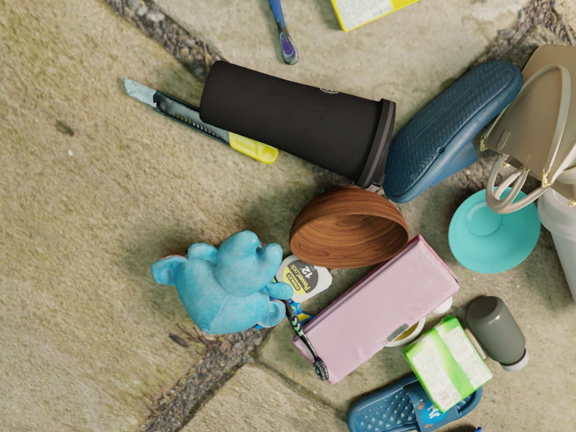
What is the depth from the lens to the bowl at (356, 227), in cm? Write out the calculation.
Edges: (289, 232), (409, 231)
True size across the line of sight ≈ 14.9 cm
Size in the image = sqrt((409 - 289)^2 + (232 - 231)^2) = 120 px
Focal length ≈ 550 px
Depth = focal length * true size / size in the image = 550 * 14.9 / 120 = 68.3 cm
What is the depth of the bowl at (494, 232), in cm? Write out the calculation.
Edges: (448, 231), (540, 231)
True size across the line of sight ≈ 12.3 cm
Size in the image = 540 - 448 = 92 px
Depth = focal length * true size / size in the image = 550 * 12.3 / 92 = 73.5 cm
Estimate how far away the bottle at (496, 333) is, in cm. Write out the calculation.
Edges: (476, 298), (520, 369)
True size across the line of sight ≈ 12.0 cm
Size in the image = sqrt((520 - 476)^2 + (369 - 298)^2) = 84 px
Depth = focal length * true size / size in the image = 550 * 12.0 / 84 = 78.6 cm
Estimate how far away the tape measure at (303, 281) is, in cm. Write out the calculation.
Edges: (288, 256), (316, 294)
True size across the line of sight ≈ 6.4 cm
Size in the image = sqrt((316 - 288)^2 + (294 - 256)^2) = 47 px
Depth = focal length * true size / size in the image = 550 * 6.4 / 47 = 74.9 cm
